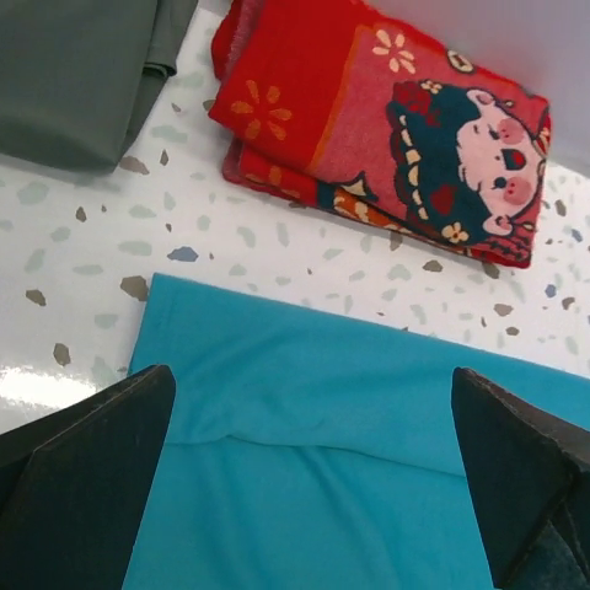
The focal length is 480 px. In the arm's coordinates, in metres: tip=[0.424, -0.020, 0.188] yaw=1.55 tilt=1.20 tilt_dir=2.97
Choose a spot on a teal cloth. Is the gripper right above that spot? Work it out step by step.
Teal cloth: pixel (311, 466)
Going straight down, the gripper lands at: (220, 421)
Offset right in the image ≈ 0.063 m
Offset up in the image ≈ -0.027 m
Image right, in the arm's axes = (cos(yaw), sin(yaw)) = (cos(1.55), sin(1.55)) = (0.021, 1.000)
Image up, in the arm's axes = (-sin(yaw), cos(yaw)) = (-1.000, 0.021)
Move = offset right * image right + offset up * image up = 0.063 * (0.021, 1.000) + (-0.027) * (-1.000, 0.021) = (0.028, 0.062) m
Target = tip + move = (0.424, -0.020) + (0.028, 0.062) = (0.452, 0.042) m
Length of the move = sqrt(0.028^2 + 0.062^2) = 0.068 m
Lined up (within 0.02 m)? 0.068 >= 0.02, so no
